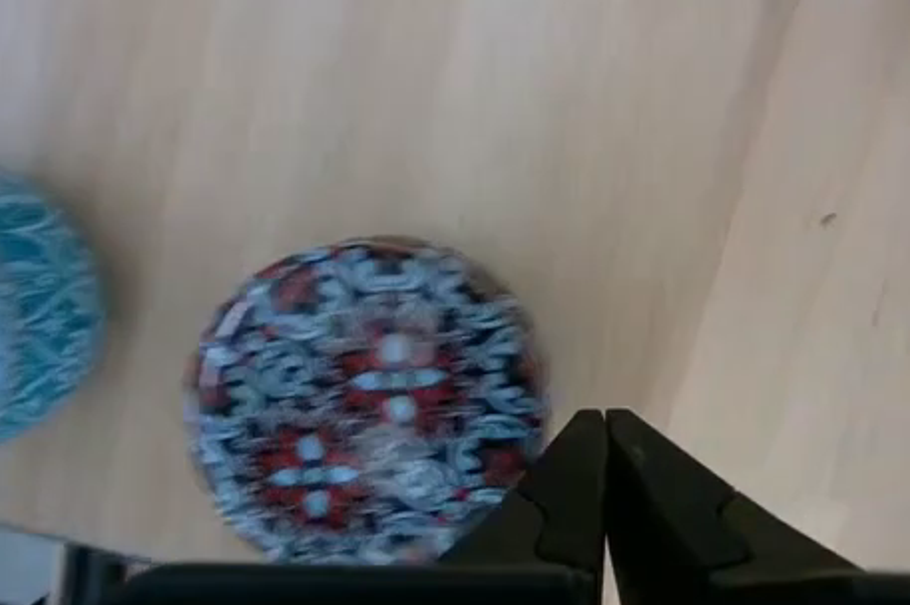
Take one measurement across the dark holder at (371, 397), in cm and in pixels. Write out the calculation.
Actual size ~ 6.0 cm
Edges: (188, 401), (546, 401)
Size in pixels = 546 - 188 = 358 px
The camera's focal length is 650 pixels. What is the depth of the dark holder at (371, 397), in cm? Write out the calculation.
Depth = focal length * actual size / size in pixels = 650 * 6.0 / 358 = 10.9 cm
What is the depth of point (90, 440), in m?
0.16
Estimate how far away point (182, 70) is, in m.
0.14
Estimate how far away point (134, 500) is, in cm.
16.0
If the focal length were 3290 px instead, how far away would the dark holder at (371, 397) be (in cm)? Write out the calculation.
Depth = focal length * actual size / size in pixels = 3290 * 6.0 / 358 = 55.1 cm
